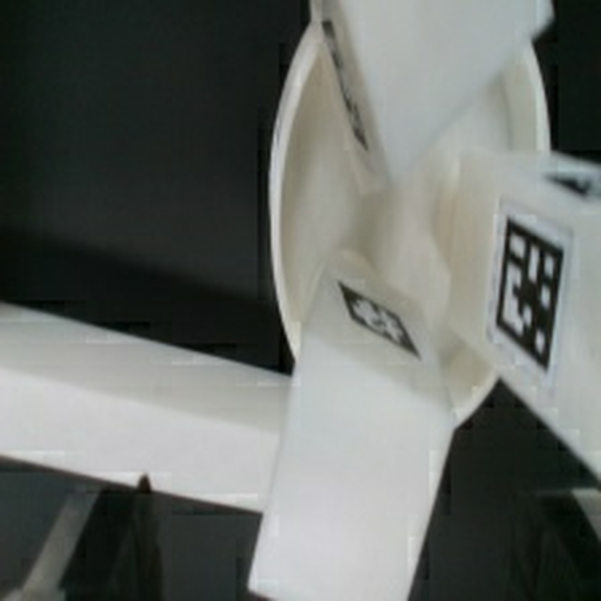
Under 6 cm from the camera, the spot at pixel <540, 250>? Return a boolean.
false
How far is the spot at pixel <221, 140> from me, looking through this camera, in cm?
The camera is 16.8 cm from the spot at pixel <221, 140>.
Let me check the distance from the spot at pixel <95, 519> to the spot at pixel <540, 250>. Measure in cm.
Close to 11.5 cm.
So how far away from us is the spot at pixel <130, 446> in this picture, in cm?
Approximately 15.5 cm.
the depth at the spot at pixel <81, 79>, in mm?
I'd say 158 mm.
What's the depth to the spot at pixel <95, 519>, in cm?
Roughly 7.1 cm from the viewpoint.
